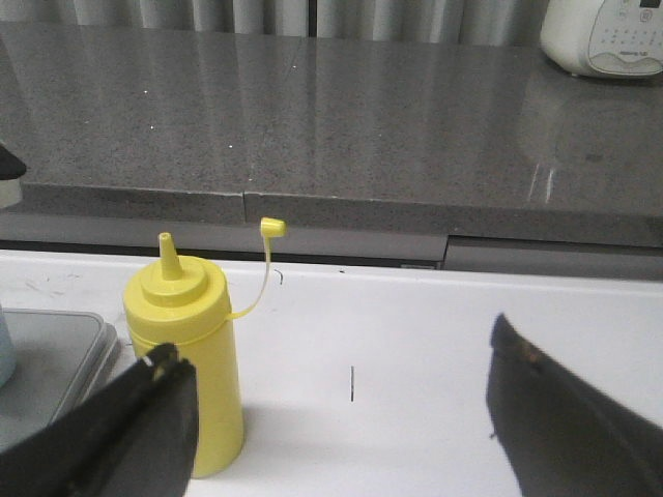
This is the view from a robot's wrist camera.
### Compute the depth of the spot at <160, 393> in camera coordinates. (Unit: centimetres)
Around 9.5cm.

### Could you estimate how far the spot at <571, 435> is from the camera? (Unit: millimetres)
Around 79mm.

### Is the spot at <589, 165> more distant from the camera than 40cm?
Yes.

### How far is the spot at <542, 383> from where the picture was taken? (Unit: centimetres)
8.9cm or so.

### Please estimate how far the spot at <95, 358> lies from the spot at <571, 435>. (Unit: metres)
I get 0.431m.

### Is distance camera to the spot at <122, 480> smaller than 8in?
Yes.

